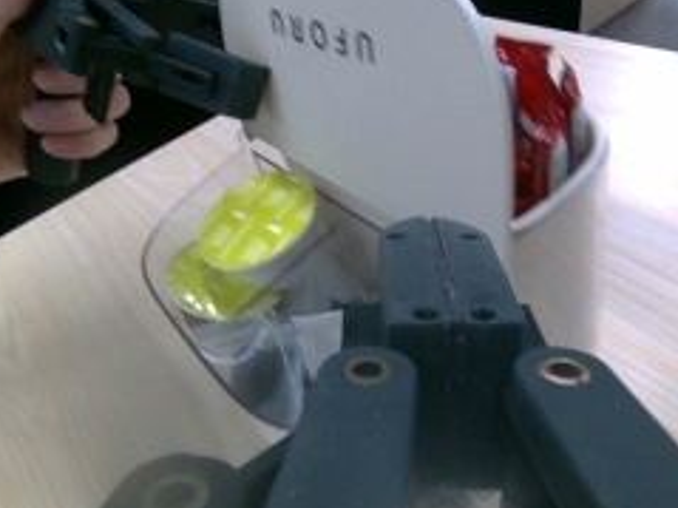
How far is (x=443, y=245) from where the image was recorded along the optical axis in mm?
108

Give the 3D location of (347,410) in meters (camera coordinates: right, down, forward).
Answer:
(0.001, 0.016, 0.065)

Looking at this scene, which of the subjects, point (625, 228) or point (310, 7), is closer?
point (310, 7)

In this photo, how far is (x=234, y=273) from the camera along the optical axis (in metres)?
0.25

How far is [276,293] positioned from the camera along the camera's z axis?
0.26 meters

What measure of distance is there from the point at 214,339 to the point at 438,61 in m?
0.14

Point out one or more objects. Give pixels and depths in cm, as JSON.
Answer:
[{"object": "raised white lid", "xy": [384, 92], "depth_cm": 18.8}]

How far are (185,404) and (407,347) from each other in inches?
11.60

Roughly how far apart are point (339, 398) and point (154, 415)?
1.020 feet

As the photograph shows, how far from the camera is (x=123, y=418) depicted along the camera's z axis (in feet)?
1.17

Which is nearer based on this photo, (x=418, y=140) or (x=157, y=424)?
(x=418, y=140)

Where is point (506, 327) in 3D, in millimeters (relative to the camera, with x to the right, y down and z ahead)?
(22, 10, 81)

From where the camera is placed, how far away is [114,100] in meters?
0.31

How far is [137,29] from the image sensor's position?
23.3cm

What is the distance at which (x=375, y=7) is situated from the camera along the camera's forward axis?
0.17 m

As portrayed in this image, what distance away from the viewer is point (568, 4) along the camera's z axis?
4.491ft

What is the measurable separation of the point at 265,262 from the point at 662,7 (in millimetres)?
2069

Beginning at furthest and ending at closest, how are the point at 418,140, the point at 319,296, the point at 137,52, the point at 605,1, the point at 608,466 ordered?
the point at 605,1, the point at 319,296, the point at 137,52, the point at 418,140, the point at 608,466
